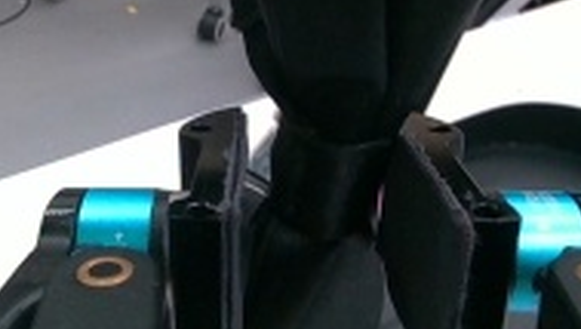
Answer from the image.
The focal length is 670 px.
Operator: which one closer to camera, point (425,16) or point (339,275)?
Robot: point (425,16)
Operator: How far does point (385,115) lie from the point of view of this shot? Give it in millimetres.
Robot: 95
Operator: is point (478,118) more distant from the lens than point (26,161)
Answer yes or no.
Robot: no
Operator: Compute the depth of point (32,186) in camera coordinates. Give it in millimetres.
Robot: 314
Operator: I'd like to know the distance between point (26,161) and point (339,275). Give it in millimetres.
Robot: 1140
